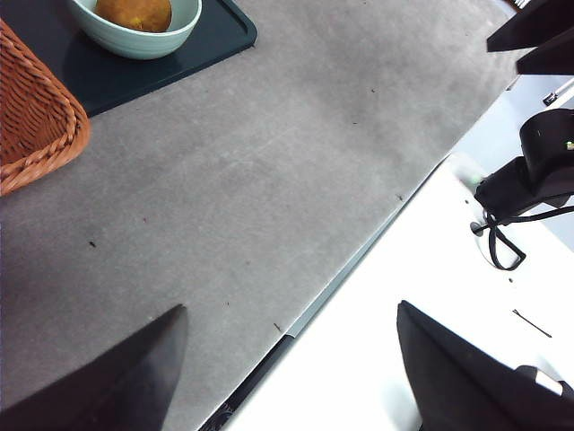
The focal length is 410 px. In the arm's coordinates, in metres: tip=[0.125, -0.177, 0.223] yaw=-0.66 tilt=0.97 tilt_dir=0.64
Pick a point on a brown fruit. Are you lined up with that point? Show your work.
Brown fruit: pixel (135, 13)
Spot straight below the gripper: (190, 407)
Offset right in the image ≈ -0.097 m
Offset up in the image ≈ 0.309 m
Image right, in the arm's axes = (cos(yaw), sin(yaw)) = (cos(-0.66), sin(-0.66)) = (0.790, -0.613)
Image up, in the arm's axes = (-sin(yaw), cos(yaw)) = (0.613, 0.790)
Move = offset right × image right + offset up × image up = -0.097 × (0.790, -0.613) + 0.309 × (0.613, 0.790) = (0.113, 0.304) m
Target = tip + move = (0.125, -0.177) + (0.113, 0.304) = (0.238, 0.127) m
Distance to move = √(0.113² + 0.304²) = 0.324 m
Lined up (within 0.02 m)? 0.324 ≥ 0.02, so no
